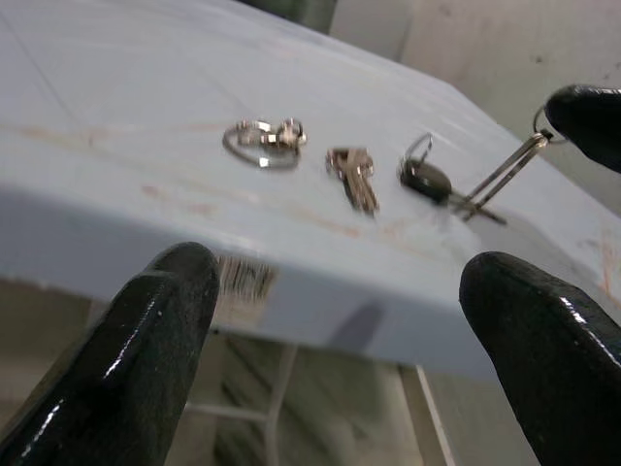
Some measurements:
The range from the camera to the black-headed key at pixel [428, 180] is 0.253 meters.
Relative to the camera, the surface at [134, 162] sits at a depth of 0.164 meters.
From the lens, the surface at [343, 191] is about 0.215 meters away.
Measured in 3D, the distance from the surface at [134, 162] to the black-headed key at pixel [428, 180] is 0.172 meters.
